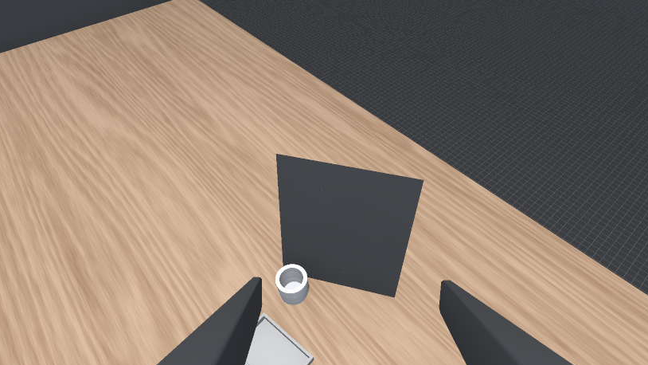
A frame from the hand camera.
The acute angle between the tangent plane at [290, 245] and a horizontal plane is 79 degrees.
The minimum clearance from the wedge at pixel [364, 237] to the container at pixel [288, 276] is 0.3 inches.
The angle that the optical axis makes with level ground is 48 degrees.
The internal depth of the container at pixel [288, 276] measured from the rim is 1.4 inches.
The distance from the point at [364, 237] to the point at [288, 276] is 4.8 inches.
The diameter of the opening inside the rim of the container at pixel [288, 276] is 1.2 inches.
